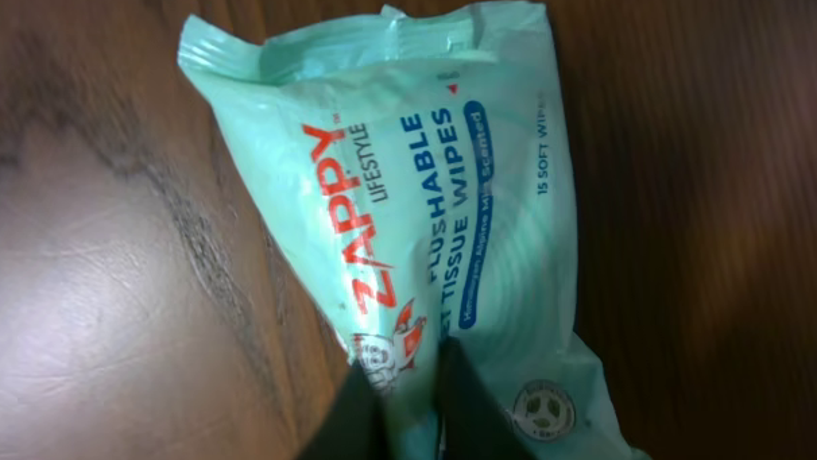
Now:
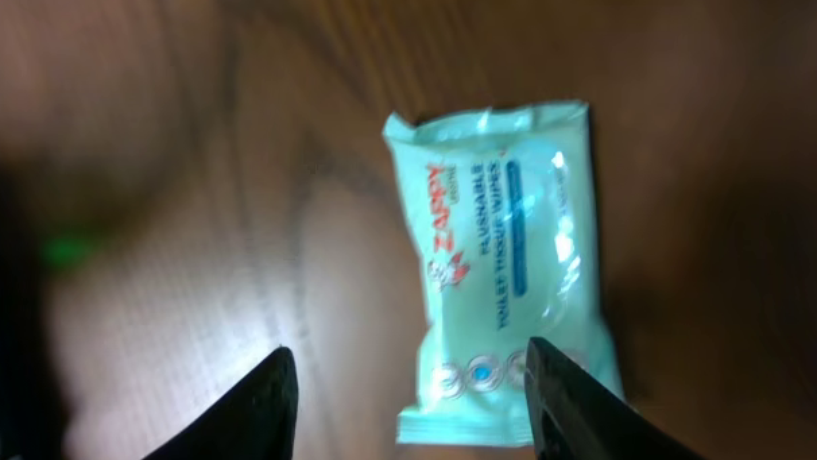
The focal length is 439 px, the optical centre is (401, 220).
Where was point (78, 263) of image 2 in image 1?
out of view
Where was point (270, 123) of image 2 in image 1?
out of view
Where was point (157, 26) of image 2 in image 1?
out of view
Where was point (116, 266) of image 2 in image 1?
out of view
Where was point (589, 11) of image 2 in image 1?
out of view
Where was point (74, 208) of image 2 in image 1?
out of view
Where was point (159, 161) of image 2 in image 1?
out of view
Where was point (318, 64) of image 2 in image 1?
out of view
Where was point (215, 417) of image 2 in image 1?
on the gripper
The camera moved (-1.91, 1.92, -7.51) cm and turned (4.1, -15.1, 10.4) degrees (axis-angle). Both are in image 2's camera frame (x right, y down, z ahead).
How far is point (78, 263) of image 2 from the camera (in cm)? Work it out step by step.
Same point in image 1: out of view, so can't triangulate
Depth: about 20.9 cm
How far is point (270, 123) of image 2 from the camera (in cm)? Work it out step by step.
Same point in image 1: out of view, so can't triangulate
Depth: about 20.0 cm
